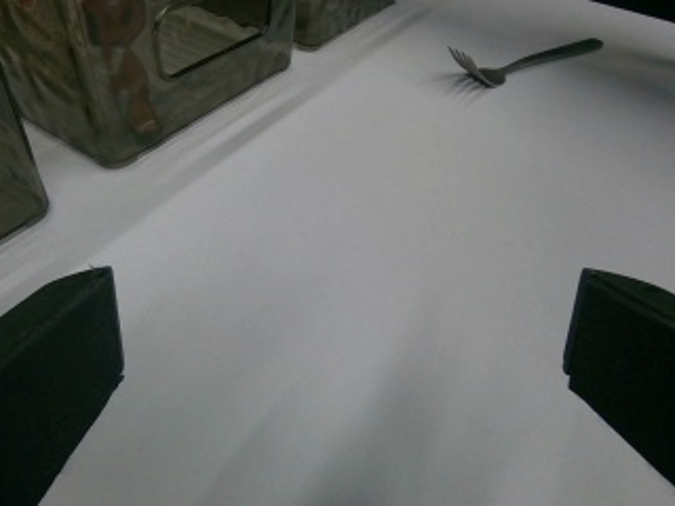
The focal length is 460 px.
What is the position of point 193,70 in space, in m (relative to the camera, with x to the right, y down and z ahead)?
(-0.071, -0.089, 0.218)

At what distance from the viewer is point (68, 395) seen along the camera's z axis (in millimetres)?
69

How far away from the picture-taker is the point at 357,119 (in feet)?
0.887

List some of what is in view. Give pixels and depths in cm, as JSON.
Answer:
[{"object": "fork", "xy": [517, 64], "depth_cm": 34.9}]

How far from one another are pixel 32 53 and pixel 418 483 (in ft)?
0.725

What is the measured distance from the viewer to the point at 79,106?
0.616 feet

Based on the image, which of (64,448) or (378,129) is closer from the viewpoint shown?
(64,448)

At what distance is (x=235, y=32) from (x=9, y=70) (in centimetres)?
15.0

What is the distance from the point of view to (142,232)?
0.186m

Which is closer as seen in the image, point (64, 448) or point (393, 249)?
point (64, 448)

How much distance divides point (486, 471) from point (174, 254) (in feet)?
0.446

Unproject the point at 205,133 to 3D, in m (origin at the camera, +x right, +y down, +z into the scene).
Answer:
(-0.070, -0.063, 0.237)

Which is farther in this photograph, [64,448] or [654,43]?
[654,43]

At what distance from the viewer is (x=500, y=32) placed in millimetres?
392

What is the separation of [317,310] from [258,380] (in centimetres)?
3.6

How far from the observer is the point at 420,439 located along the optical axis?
0.489 feet

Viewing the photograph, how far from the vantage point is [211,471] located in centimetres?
13.0

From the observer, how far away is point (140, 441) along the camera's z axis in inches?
5.19
